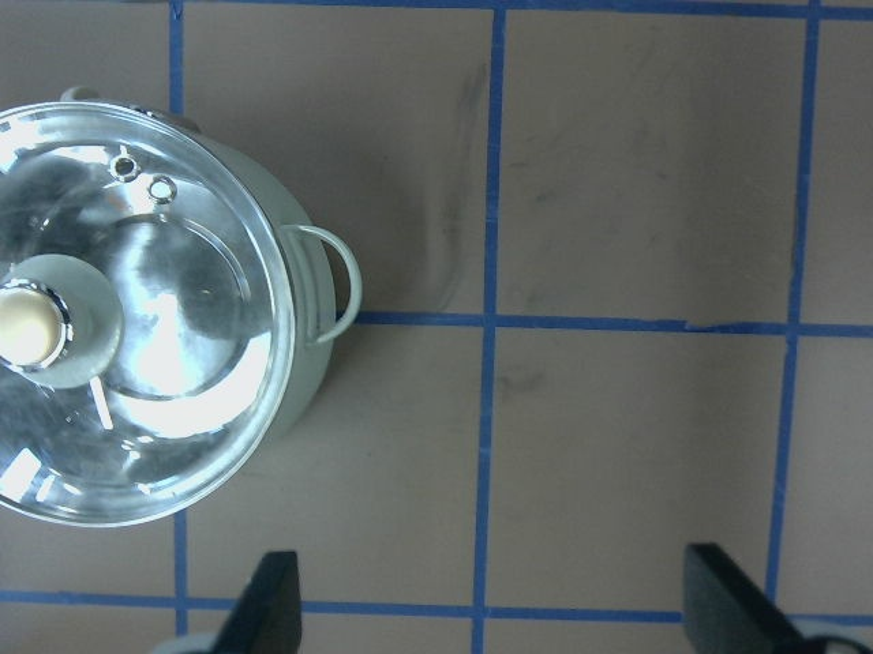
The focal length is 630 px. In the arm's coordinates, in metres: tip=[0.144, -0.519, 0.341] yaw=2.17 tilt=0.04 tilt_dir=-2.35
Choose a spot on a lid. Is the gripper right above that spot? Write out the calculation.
Lid: pixel (150, 312)
Spot straight below the gripper: (459, 376)
Offset right in the image ≈ -0.205 m
Offset up in the image ≈ 0.058 m
Image right, in the arm's axes = (cos(yaw), sin(yaw)) = (cos(2.17), sin(2.17)) = (-0.564, 0.826)
Image up, in the arm's axes = (-sin(yaw), cos(yaw)) = (-0.826, -0.564)
Move = offset right · image right + offset up · image up = -0.205 · (-0.564, 0.826) + 0.058 · (-0.826, -0.564) = (0.068, -0.202) m
New position = tip + move = (0.144, -0.519) + (0.068, -0.202) = (0.212, -0.721) m
Distance to move = √(0.068² + (-0.202)²) = 0.213 m
Lined up (within 0.02 m)? 0.213 ≥ 0.02, so no
